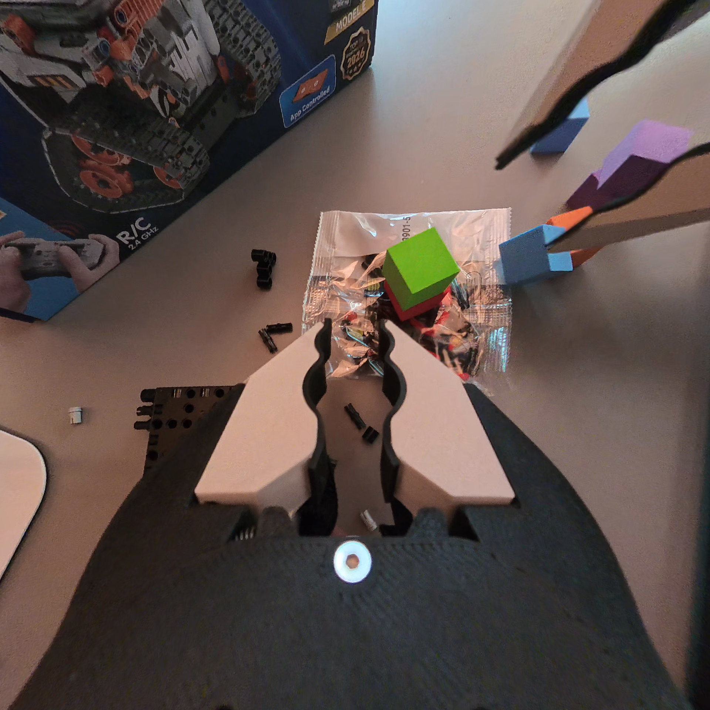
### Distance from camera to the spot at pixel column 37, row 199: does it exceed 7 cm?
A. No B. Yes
B

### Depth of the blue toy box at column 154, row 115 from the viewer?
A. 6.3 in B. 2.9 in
A

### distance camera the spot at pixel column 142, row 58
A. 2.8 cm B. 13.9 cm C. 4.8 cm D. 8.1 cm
B

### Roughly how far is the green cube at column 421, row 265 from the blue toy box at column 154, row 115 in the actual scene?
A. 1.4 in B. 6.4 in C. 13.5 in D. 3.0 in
B

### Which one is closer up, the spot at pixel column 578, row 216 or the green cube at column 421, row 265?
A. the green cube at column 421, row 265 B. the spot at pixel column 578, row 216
A

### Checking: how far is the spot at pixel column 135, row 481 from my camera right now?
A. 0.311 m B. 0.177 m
B

